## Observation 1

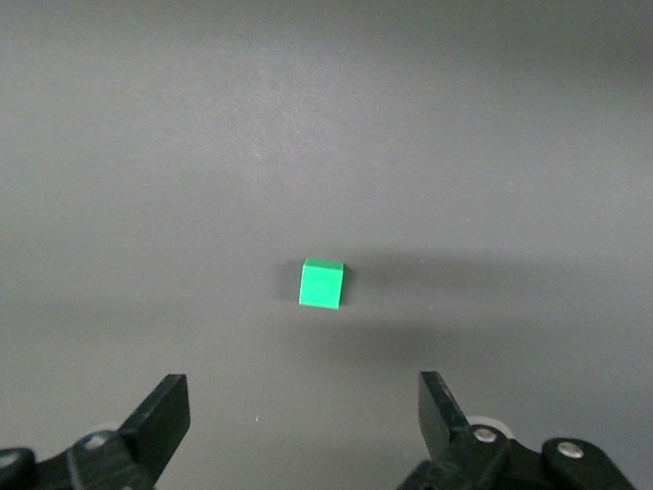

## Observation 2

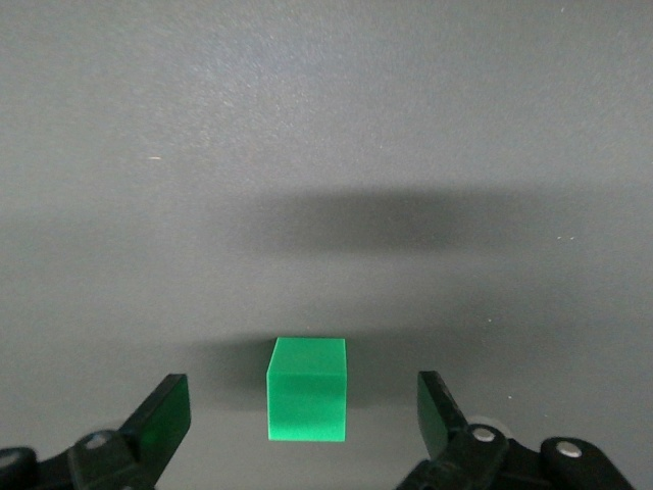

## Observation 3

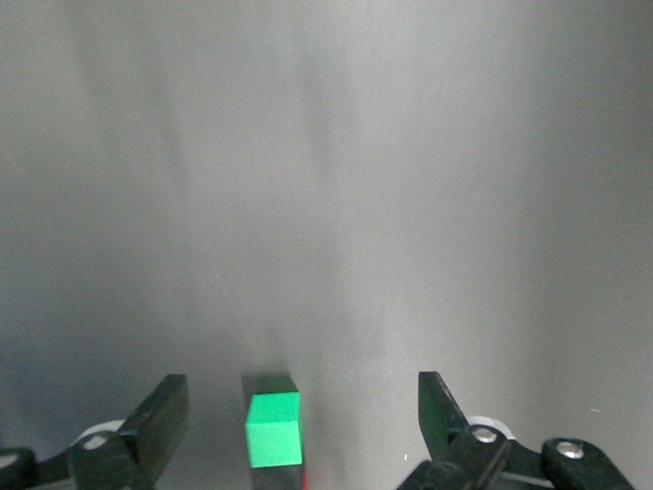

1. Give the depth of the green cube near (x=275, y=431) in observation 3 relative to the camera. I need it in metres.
It's 0.257 metres away.
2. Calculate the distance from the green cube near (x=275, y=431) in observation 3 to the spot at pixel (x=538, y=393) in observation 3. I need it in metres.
Straight line: 0.199 metres.
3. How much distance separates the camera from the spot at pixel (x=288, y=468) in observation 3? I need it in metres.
Roughly 0.317 metres.
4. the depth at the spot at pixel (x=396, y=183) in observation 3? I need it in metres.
I'd estimate 0.264 metres.
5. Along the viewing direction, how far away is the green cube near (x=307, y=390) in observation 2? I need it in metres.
The depth is 0.171 metres.
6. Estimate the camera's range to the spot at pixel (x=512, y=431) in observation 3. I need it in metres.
I'd say 0.306 metres.
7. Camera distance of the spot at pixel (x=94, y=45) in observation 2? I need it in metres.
Roughly 0.172 metres from the viewpoint.
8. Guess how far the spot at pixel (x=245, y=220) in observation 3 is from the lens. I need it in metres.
That's 0.271 metres.
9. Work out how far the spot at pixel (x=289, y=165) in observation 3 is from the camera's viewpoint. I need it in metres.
The spot at pixel (x=289, y=165) in observation 3 sits about 0.262 metres away.
